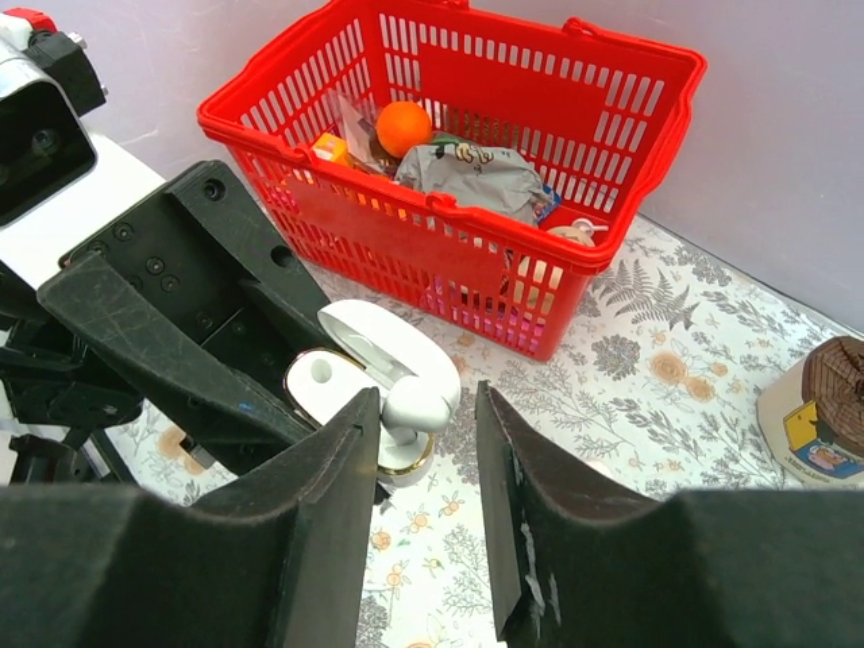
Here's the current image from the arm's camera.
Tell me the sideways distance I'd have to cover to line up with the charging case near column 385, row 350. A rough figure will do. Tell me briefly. Best guess: 13 mm to the left.
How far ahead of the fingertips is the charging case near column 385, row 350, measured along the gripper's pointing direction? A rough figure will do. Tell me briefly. Close to 14 mm.
